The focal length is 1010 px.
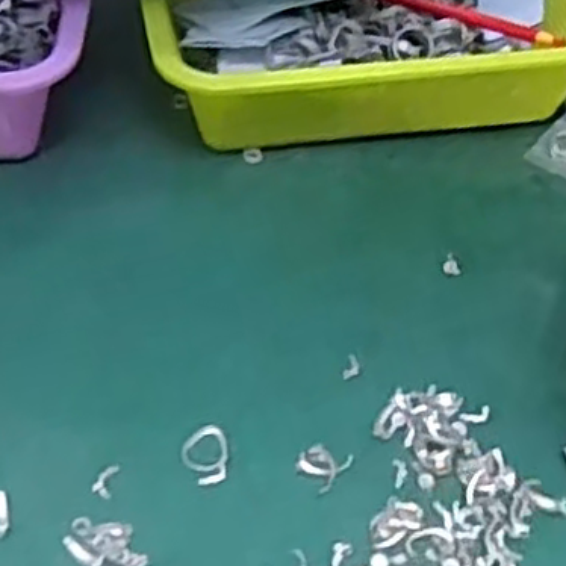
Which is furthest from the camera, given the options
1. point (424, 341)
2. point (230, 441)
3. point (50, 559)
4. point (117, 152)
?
point (117, 152)

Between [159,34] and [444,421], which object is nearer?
[444,421]

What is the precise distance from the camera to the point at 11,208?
55.1cm

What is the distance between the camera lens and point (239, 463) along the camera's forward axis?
0.447m

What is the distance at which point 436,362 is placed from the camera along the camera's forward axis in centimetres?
49.3

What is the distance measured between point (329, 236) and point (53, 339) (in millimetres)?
157

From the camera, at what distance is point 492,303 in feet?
1.710

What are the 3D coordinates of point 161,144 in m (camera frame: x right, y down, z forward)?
(-0.071, -0.081, 0.581)

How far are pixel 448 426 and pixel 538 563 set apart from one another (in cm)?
7.1

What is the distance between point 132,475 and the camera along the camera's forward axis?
0.440m

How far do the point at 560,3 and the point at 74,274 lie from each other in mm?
336

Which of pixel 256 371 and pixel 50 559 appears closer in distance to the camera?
pixel 50 559

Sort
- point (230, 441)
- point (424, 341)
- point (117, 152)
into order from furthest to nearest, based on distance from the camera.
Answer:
point (117, 152), point (424, 341), point (230, 441)

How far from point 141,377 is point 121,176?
0.461ft

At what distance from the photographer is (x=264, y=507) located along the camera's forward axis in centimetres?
43.3

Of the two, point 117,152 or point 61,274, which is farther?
point 117,152

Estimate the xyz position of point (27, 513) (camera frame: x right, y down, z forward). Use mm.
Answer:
(-107, 97, 423)

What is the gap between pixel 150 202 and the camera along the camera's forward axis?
55.3 cm

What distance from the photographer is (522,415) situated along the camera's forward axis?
1.551 feet

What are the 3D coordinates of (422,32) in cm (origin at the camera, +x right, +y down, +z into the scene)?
(8.6, -15.5, 62.3)

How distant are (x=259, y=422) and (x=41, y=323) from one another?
12.3cm

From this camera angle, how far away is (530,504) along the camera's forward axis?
0.440m

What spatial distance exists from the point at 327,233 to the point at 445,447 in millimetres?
142
